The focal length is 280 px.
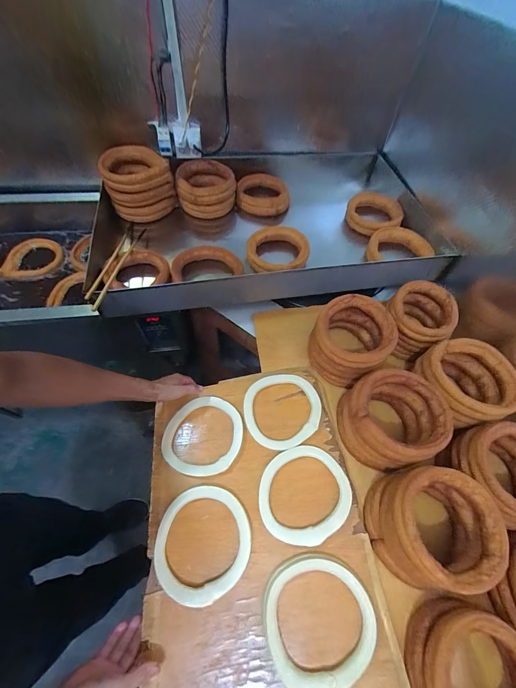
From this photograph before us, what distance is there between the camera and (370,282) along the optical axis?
0.826 metres

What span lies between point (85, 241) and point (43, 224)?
189 millimetres

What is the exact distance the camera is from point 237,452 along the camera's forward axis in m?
0.666

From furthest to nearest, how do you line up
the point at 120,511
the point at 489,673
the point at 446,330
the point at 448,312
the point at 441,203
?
the point at 120,511 > the point at 441,203 > the point at 448,312 > the point at 446,330 > the point at 489,673

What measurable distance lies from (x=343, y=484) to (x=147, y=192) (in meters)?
0.998

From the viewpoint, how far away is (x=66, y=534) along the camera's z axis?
111.4cm

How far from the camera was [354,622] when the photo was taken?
491mm

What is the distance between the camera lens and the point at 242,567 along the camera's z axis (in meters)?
0.547

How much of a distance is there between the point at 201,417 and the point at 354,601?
1.598ft

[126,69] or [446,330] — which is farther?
[126,69]

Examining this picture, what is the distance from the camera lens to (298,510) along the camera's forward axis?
1.964ft

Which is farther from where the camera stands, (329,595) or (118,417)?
(118,417)

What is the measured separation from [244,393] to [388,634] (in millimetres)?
543

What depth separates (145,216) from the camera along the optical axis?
0.954 metres

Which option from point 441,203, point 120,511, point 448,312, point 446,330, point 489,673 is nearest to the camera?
point 489,673

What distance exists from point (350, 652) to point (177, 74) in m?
1.397

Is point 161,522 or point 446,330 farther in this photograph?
point 446,330

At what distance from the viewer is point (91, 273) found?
75.9cm

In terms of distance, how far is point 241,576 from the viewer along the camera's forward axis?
21.59 inches

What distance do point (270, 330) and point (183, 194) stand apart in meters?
0.553

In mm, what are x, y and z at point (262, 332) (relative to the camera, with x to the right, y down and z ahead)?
(17, -33, 876)

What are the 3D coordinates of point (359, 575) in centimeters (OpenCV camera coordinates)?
(20.2, 45.6, 52.9)

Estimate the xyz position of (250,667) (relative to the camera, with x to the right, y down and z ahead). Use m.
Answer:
(-0.012, 0.572, 0.478)
